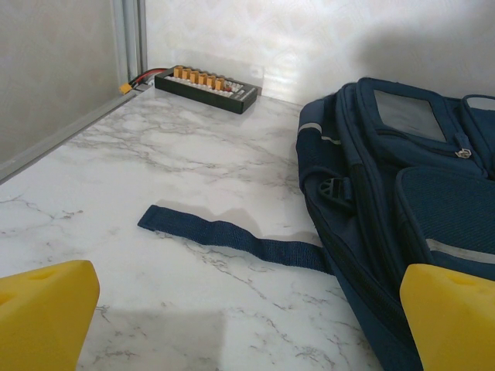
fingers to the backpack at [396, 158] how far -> ~23.2 cm
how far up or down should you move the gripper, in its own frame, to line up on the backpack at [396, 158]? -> down: 4.2 cm
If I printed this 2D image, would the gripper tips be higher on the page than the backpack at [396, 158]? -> no
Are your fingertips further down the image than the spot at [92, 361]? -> no
